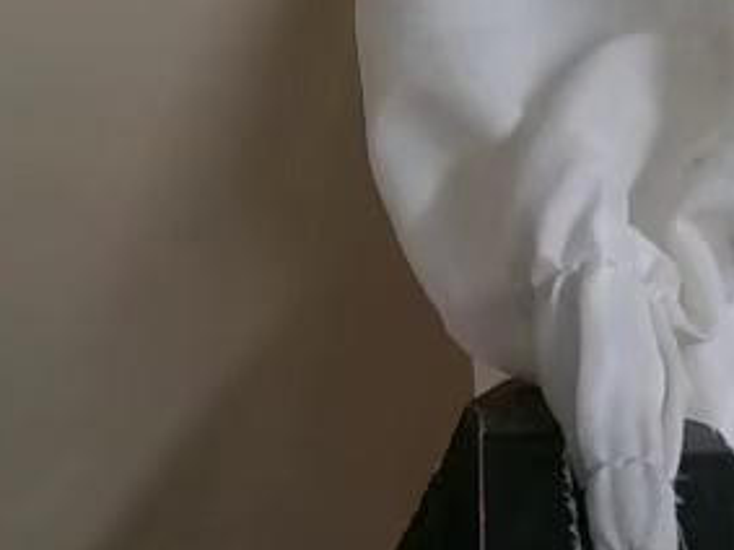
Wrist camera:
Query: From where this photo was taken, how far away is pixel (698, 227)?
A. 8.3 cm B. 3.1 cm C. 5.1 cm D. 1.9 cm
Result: A.
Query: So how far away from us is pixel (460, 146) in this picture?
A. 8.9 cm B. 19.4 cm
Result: A.
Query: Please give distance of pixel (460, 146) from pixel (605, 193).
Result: 1.4 cm.
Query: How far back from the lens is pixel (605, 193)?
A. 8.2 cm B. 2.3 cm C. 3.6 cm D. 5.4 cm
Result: A.
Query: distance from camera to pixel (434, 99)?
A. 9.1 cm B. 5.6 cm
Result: A.
